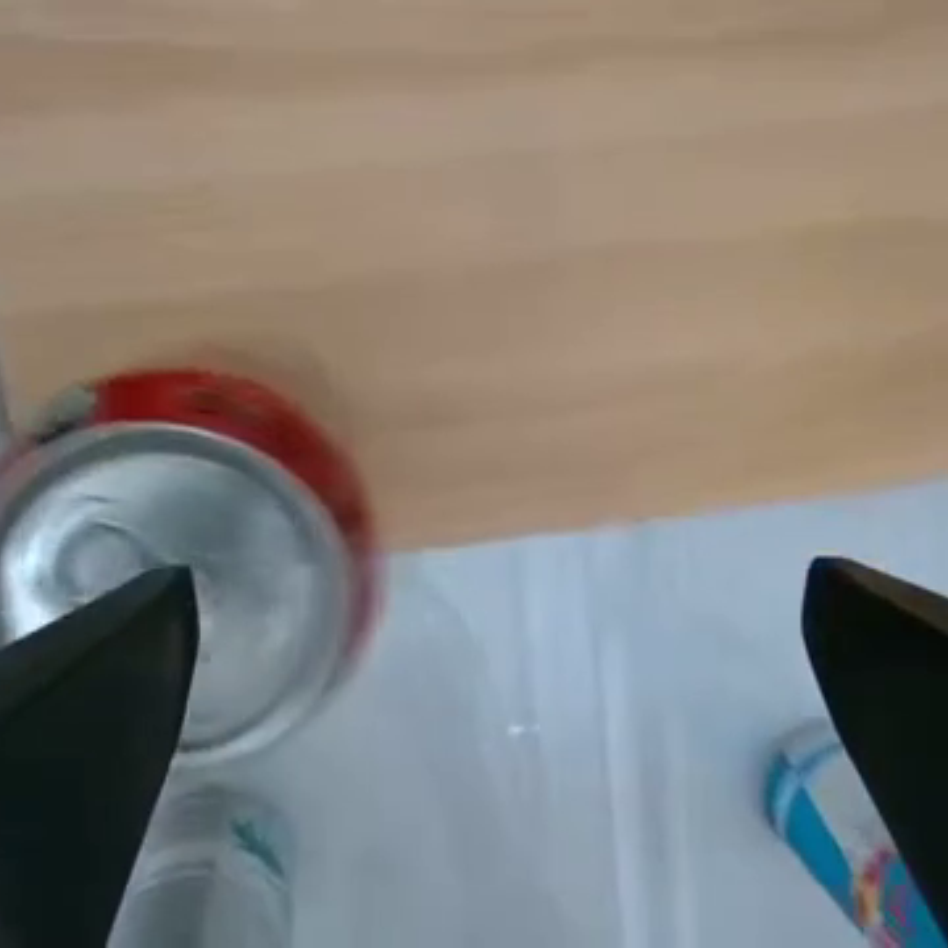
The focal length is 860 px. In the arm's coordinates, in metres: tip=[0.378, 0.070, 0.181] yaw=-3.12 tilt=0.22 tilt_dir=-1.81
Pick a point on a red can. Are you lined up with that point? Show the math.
Red can: pixel (172, 470)
Going straight down, the gripper lands at: (424, 469)
Gap right in the image: about -0.045 m
Gap up in the image: about 0.017 m
Image right, in the arm's axes = (cos(yaw), sin(yaw)) = (cos(-3.12), sin(-3.12)) = (-1.000, -0.022)
Image up, in the arm's axes = (-sin(yaw), cos(yaw)) = (0.022, -1.000)
Move = gap right * image right + gap up * image up = -0.045 * (-1.000, -0.022) + 0.017 * (0.022, -1.000) = (0.045, -0.016) m
New position = tip + move = (0.378, 0.070) + (0.045, -0.016) = (0.423, 0.054) m
Distance to move = sqrt(0.045^2 + (-0.016)^2) = 0.048 m
Lined up (within 0.02 m)? 0.048 >= 0.02, so no
